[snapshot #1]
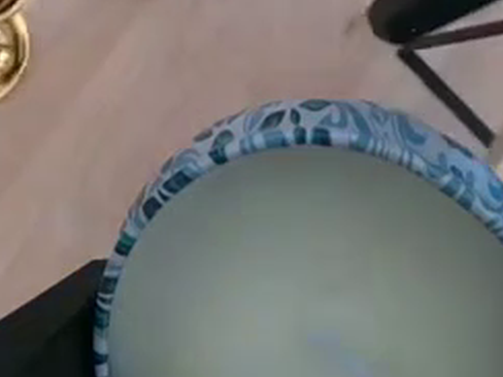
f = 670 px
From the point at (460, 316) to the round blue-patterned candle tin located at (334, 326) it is 0.6 in.
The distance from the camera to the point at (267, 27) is 16.3 in.
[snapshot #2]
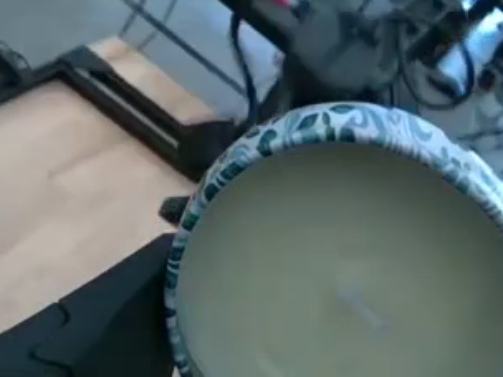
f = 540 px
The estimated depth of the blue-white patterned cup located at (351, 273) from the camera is 3.5 in.
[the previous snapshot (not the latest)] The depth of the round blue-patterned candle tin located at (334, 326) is 3.5 in.
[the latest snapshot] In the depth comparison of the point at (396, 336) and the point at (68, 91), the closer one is the point at (396, 336).
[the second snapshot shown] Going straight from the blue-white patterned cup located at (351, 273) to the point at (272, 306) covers 0.6 in.
